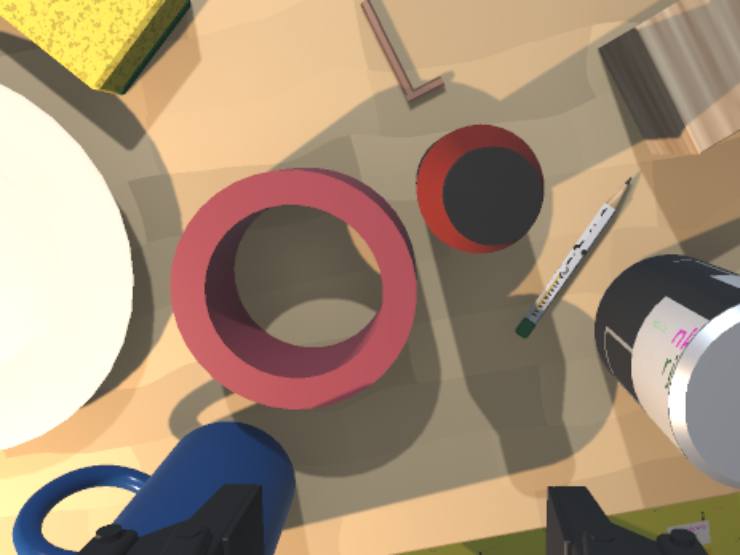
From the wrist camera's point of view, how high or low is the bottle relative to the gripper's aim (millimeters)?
up by 77
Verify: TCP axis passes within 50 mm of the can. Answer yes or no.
no
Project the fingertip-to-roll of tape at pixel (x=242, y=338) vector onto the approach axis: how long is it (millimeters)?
157
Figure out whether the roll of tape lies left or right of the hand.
left
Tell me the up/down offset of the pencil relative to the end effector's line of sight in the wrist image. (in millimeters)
up by 39
